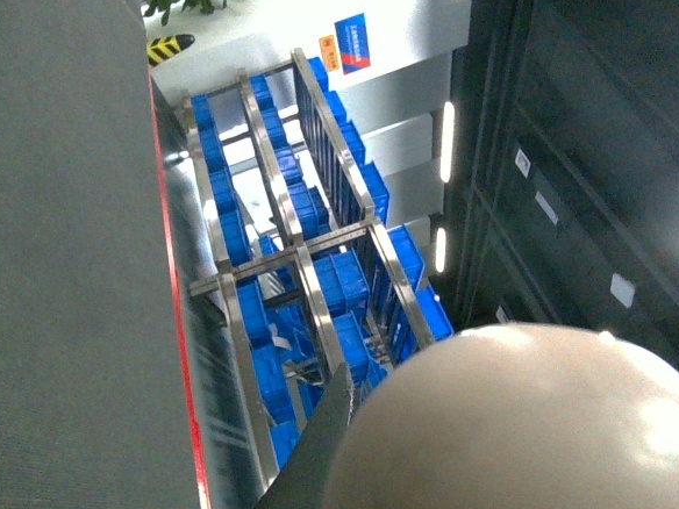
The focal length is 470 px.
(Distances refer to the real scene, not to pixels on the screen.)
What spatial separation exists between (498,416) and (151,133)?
0.981m

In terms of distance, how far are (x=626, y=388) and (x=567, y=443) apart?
0.048ft

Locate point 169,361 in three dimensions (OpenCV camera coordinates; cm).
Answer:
(-23.6, 15.0, 63.9)

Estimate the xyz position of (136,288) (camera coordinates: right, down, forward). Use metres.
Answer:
(-0.268, 0.046, 0.612)

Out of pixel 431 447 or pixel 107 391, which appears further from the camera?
pixel 107 391

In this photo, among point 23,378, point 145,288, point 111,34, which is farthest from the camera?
point 111,34

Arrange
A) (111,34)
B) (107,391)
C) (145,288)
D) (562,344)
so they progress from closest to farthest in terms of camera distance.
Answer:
1. (562,344)
2. (107,391)
3. (145,288)
4. (111,34)

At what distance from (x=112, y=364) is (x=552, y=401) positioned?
50.2 centimetres

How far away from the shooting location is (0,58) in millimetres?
479

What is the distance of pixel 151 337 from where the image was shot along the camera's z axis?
0.609 m

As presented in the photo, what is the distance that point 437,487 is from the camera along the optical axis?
0.071m

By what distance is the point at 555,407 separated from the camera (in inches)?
2.86

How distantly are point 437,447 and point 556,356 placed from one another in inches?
1.05

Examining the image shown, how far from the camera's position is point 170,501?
50.6 centimetres

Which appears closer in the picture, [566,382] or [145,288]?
[566,382]

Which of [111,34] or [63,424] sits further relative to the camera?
[111,34]

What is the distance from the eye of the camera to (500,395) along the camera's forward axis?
0.253ft

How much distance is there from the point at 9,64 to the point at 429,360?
588mm

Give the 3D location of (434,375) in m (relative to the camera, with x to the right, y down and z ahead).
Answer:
(0.018, 0.023, 0.086)

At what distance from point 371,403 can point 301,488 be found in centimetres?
2.2

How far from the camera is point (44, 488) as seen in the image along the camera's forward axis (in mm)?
329

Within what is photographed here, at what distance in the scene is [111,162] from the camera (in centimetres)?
67.8

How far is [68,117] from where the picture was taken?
0.585m
